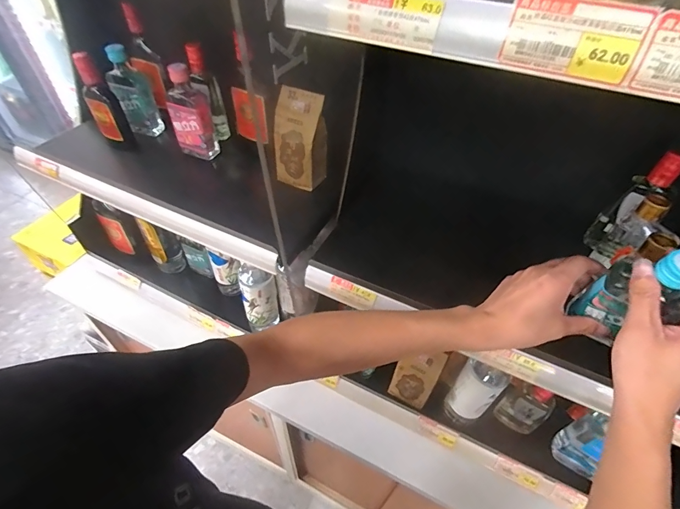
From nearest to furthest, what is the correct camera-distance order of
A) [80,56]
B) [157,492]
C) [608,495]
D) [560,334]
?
[157,492] → [608,495] → [560,334] → [80,56]

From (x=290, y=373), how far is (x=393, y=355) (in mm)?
109

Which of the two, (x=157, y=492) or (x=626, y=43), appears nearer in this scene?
(x=626, y=43)

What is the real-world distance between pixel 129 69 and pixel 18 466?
2.061 feet

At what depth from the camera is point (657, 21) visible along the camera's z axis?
19.4cm

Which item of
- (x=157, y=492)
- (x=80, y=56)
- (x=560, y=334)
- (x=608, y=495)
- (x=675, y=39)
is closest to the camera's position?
(x=675, y=39)

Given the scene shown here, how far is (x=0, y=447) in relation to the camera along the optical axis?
0.19m

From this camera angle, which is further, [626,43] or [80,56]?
[80,56]

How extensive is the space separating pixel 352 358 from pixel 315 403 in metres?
0.36

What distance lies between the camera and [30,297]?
5.233 feet

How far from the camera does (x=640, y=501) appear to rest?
28.3 centimetres

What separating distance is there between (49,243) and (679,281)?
3.798 ft

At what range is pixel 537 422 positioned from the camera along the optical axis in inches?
23.57

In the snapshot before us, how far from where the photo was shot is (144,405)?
26.5 centimetres

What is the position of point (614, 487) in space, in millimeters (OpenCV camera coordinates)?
(221, 188, 295)

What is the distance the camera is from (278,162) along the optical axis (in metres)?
0.59

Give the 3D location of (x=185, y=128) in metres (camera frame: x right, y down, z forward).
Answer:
(-0.255, -0.209, 0.608)

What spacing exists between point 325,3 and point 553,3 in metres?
0.14

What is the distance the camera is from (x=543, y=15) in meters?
0.21

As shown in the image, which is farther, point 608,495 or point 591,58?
point 608,495

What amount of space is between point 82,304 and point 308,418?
2.118 feet

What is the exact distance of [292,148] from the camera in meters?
0.55

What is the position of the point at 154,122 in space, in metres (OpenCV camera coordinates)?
(-0.337, -0.240, 0.665)
